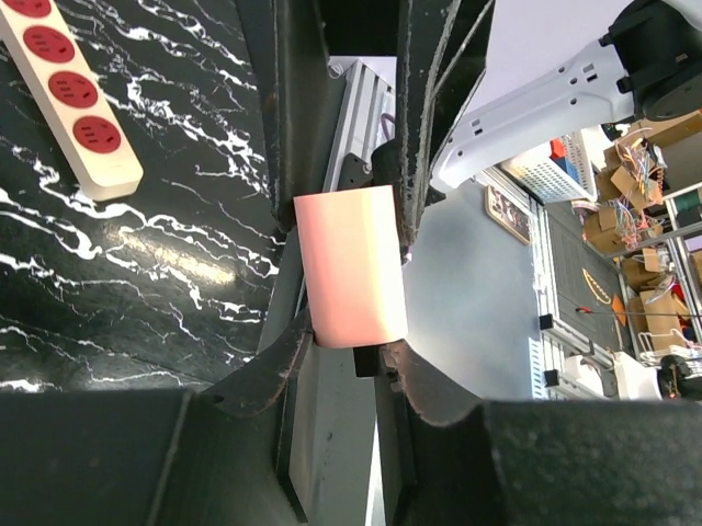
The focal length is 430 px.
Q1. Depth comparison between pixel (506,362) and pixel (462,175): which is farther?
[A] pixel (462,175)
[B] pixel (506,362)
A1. B

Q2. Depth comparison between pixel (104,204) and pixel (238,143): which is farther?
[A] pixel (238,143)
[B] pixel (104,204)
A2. A

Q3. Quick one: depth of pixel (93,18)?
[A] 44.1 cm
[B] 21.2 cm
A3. A

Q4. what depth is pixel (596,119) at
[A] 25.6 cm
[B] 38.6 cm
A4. B

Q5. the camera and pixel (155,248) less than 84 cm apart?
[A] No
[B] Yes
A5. B

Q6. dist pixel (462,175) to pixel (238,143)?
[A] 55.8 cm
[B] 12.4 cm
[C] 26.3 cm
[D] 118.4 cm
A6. C

